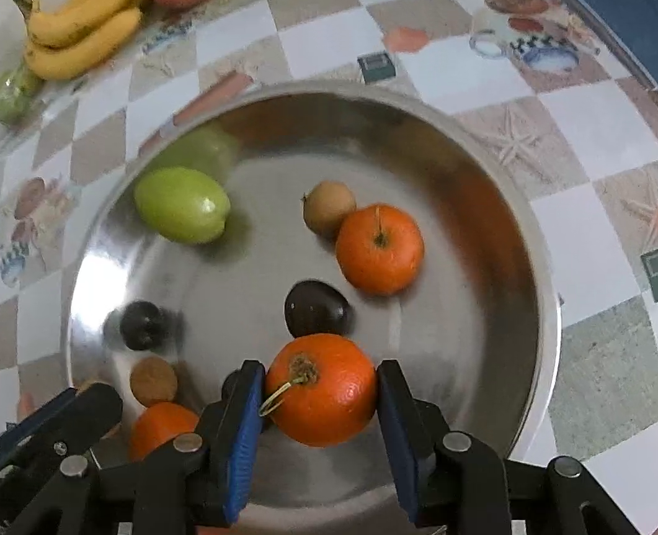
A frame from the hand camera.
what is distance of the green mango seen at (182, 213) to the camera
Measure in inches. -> 6.9 in
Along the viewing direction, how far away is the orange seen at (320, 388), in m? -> 0.105 m
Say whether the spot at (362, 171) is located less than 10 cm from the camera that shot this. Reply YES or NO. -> NO
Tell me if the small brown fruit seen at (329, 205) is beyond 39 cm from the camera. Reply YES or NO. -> NO
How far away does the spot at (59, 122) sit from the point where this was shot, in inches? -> 11.4 in
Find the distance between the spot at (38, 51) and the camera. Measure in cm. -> 28.7 cm
